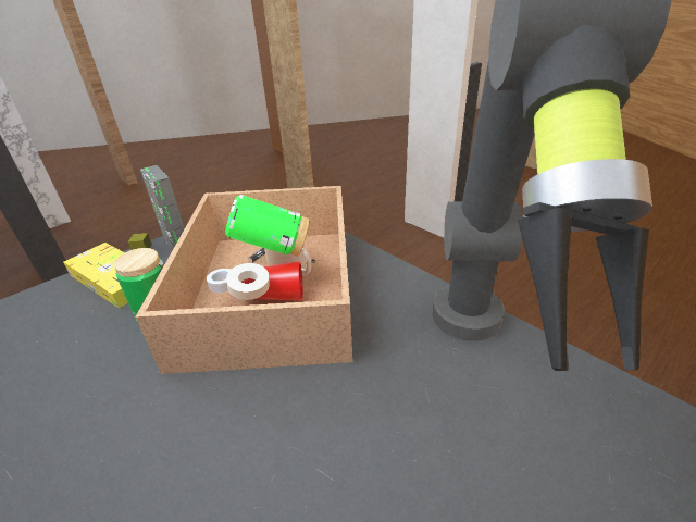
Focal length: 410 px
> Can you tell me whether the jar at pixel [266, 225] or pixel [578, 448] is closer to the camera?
Pixel [578, 448].
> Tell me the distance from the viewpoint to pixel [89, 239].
2391 millimetres.
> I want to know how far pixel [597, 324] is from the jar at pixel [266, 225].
1540 millimetres.
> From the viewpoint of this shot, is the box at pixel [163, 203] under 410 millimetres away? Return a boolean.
False
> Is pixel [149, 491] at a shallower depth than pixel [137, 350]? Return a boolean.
True
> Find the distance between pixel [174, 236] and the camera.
900 millimetres.
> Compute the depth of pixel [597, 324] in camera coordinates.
1665 millimetres.
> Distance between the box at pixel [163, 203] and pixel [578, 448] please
833 millimetres.
